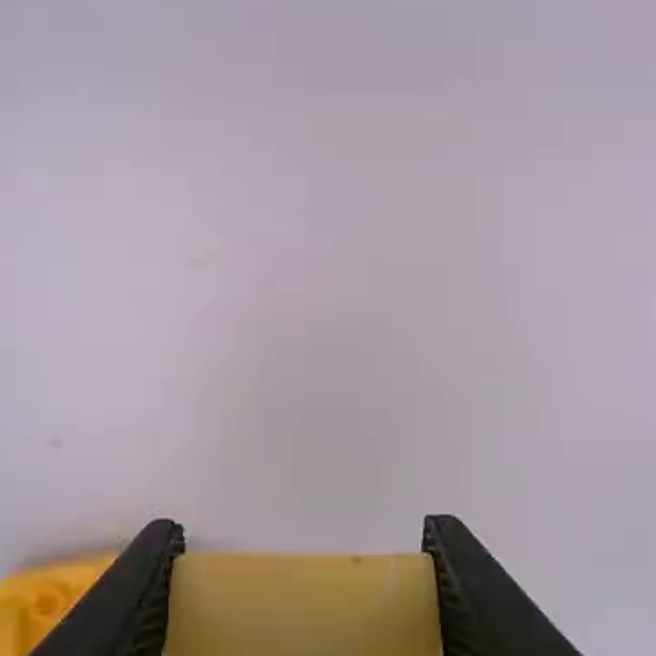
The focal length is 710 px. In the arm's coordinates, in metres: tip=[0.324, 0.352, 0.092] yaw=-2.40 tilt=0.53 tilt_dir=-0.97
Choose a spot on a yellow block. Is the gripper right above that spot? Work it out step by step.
Yellow block: at (305, 653)
Spot straight below the gripper: (312, 558)
Offset right in the picture ≈ -0.003 m
Offset up in the picture ≈ -0.004 m
Picture right, in the arm's axes = (cos(yaw), sin(yaw)) = (cos(-2.40), sin(-2.40)) = (-0.737, -0.675)
Picture up, in the arm's axes = (-sin(yaw), cos(yaw)) = (0.675, -0.737)
Move = offset right * picture right + offset up * picture up = -0.003 * (-0.737, -0.675) + (-0.004) * (0.675, -0.737) = (0.000, 0.005) m
New position = tip + move = (0.324, 0.352) + (0.000, 0.005) = (0.324, 0.357) m
Distance to move = sqrt(0.000^2 + 0.005^2) = 0.005 m
Lined up (within 0.02 m)? 0.005 < 0.02, so yes
